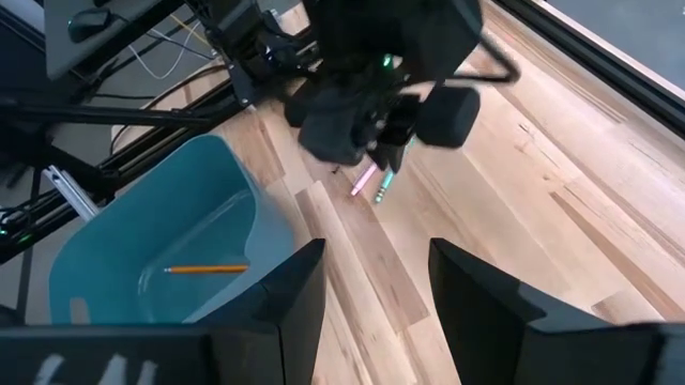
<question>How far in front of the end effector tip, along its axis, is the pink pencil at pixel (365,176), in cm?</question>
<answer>35.3 cm</answer>
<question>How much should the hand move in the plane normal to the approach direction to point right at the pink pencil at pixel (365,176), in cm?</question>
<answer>right 1.2 cm, down 9.0 cm</answer>
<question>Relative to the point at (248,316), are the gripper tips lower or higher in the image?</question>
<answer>higher</answer>
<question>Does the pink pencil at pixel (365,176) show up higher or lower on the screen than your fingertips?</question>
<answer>higher</answer>
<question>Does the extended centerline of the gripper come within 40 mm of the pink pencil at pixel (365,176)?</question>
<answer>nope</answer>
